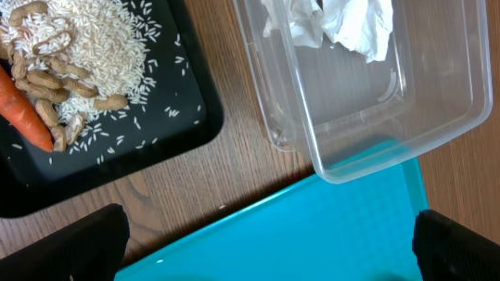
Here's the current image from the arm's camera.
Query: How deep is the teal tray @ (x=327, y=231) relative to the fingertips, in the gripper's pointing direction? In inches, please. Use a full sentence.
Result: Measured along the approach axis, the fingertips are short of the teal tray @ (x=327, y=231) by 7.4 inches.
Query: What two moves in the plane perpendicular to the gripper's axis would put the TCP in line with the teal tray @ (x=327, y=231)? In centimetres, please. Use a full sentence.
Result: The alignment correction needed for the teal tray @ (x=327, y=231) in the gripper's frame is 6.6 centimetres right and 20.7 centimetres down.
